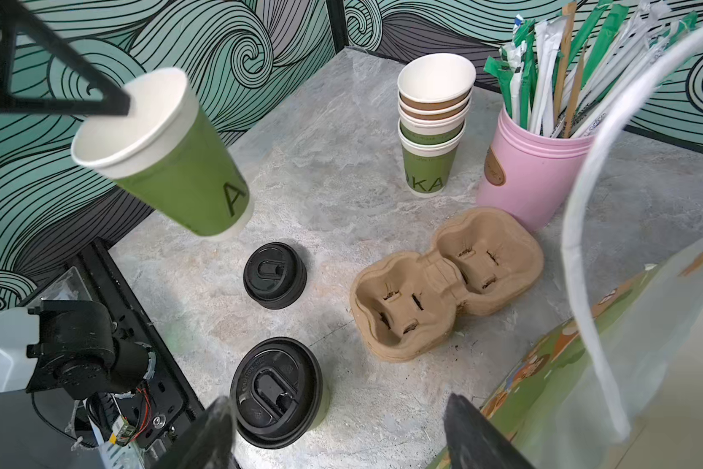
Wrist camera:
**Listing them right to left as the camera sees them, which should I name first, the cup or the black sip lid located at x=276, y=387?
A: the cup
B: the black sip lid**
B

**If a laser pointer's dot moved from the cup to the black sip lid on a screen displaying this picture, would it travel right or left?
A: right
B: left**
A

